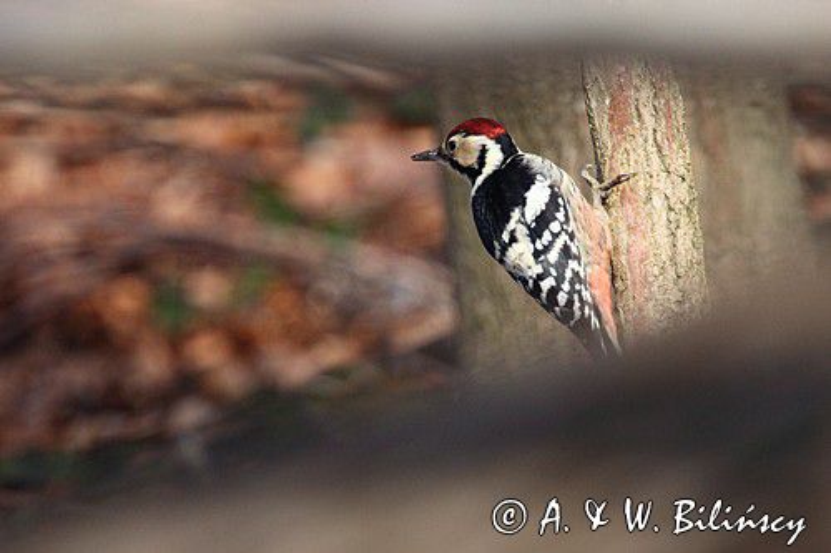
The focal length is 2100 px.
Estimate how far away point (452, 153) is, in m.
1.721
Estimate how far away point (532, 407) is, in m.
1.319
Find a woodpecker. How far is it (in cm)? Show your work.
Pixel: (539, 226)
Endpoints: (464, 122), (619, 352)
Size in pixels = √((619 - 464)² + (352 - 122)²) = 277 px
Real size ≈ 22.0 cm
Distance from the camera = focal length · real size / size in pixels = 2100 · 22.0 / 277 = 166.8 cm
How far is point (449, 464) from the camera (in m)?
1.323
